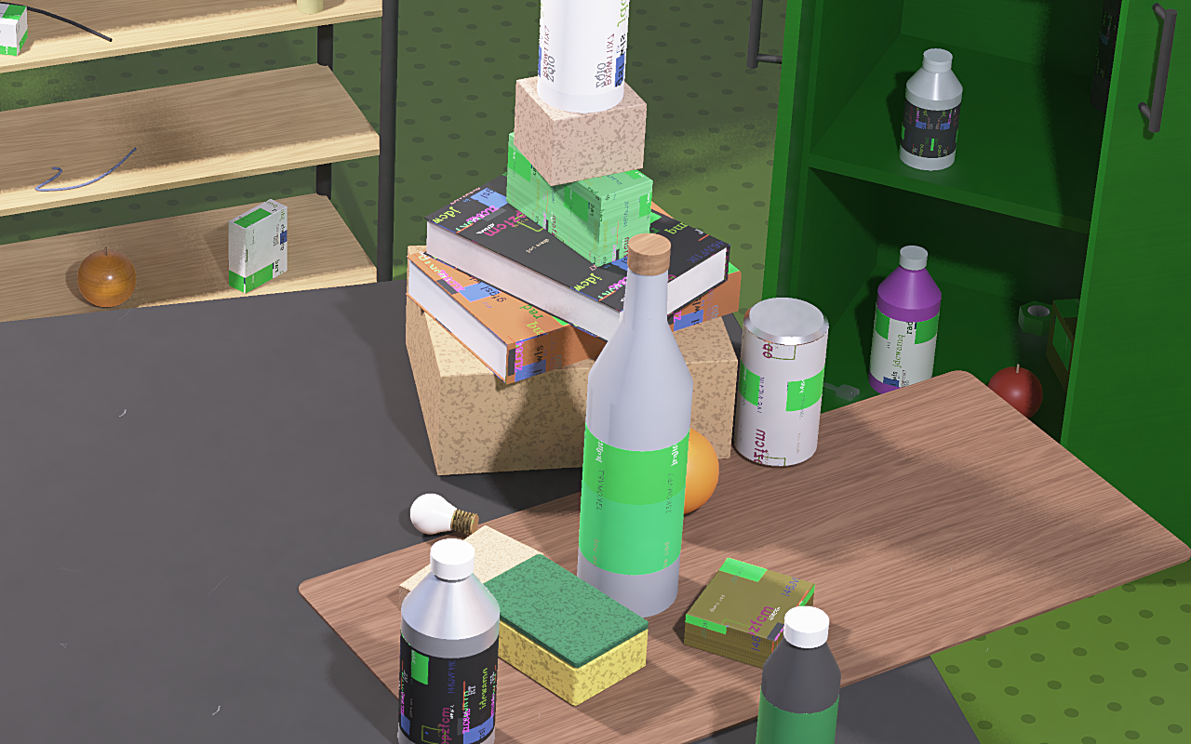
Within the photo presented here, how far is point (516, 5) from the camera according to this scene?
16.174 ft

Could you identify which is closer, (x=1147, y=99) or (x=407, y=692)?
(x=407, y=692)

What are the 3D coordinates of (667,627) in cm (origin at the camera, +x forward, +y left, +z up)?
(278.9, -5.3, -18.9)

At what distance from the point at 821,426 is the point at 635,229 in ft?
0.80

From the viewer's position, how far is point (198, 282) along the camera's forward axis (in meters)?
4.30

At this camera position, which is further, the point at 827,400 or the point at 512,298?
the point at 827,400

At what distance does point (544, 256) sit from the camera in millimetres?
2911

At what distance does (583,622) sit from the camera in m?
2.72

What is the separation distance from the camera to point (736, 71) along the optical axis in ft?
15.77

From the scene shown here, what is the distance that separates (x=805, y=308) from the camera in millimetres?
2942

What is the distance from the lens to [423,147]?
4604 mm

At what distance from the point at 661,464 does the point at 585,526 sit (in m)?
0.09

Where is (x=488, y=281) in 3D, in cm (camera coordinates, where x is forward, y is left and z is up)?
(293.5, 8.3, 7.0)

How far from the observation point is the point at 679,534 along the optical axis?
9.135 feet

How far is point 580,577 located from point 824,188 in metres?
1.35

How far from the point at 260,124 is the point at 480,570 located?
1554mm

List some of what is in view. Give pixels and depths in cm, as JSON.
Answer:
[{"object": "bulb", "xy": [440, 516], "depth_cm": 285.6}, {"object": "sponge", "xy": [565, 630], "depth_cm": 271.3}]

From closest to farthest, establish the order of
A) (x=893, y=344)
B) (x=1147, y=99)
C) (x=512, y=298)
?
(x=512, y=298)
(x=1147, y=99)
(x=893, y=344)
